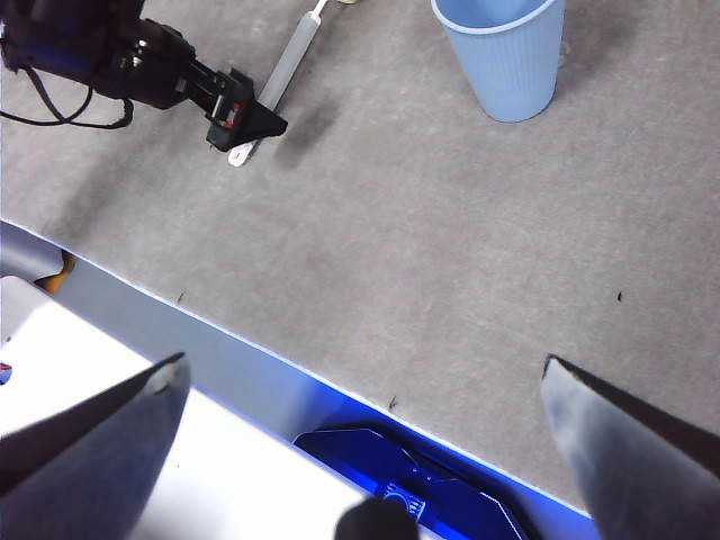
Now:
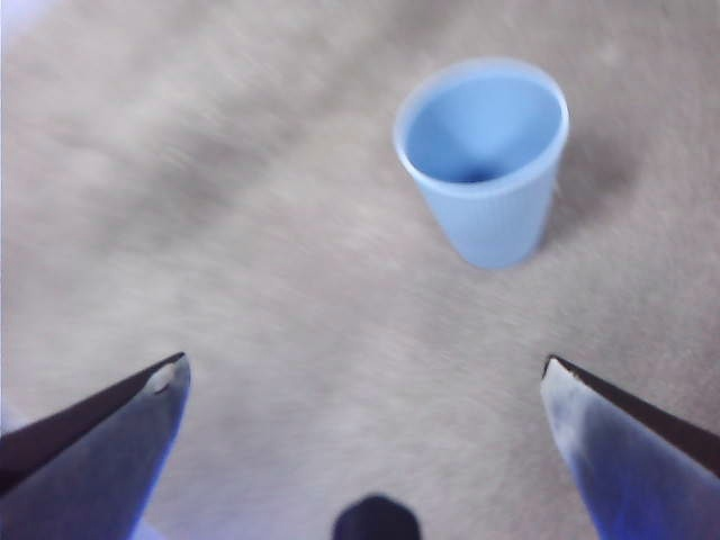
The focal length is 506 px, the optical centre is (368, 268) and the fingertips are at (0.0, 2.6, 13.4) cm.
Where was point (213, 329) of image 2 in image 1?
[290, 199]
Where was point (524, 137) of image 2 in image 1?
out of view
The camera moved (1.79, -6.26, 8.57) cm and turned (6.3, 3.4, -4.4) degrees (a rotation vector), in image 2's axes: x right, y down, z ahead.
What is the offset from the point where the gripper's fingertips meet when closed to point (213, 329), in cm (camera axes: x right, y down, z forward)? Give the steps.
In image 1: (290, 199)
Lens distortion: small
With the camera's turn undone = (290, 199) rotated by (-6.3, -3.4, 4.4) degrees = (263, 248)
Disparity in y = 248 - 329 = -81 px
Pixels from centre = 248 - 268 = -20 px
Depth = (focal length * move down - pixels from centre * move ahead) / disparity = (506 * (-6.26) - (-20) * 8.57) / (-81) = (-3167.56 - (-171.4)) / (-81) = -2996.16 / (-81) = 37.0 cm
Right of the camera = (x - centre x) * depth / focal length = (213 - 368) * 37.0 / 506 = -11.3 cm
Down from the camera = (y - centre y) * depth / focal length = (329 - 268) * 37.0 / 506 = 4.5 cm
Offset = (right, down, depth) - fingertips = (-11.3, 4.5, 37.0) - (0.0, 2.6, 13.4) = (-11.3, 1.9, 23.6) cm
Between the fingers? no
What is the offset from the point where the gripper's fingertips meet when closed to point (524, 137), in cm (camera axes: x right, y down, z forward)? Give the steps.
In image 1: out of view, so can't triangulate
Depth by eye ~ 28.7 cm
Right of the camera = (x - centre x) * depth / focal length = (524 - 368) * 28.7 / 506 = 8.8 cm
Down from the camera = (y - centre y) * depth / focal length = (137 - 268) * 28.7 / 506 = -7.4 cm
Offset = (right, down, depth) - fingertips = (8.8, -7.4, 28.7) - (0.0, 2.6, 13.4) = (8.8, -10.0, 15.3) cm
Between the fingers? no
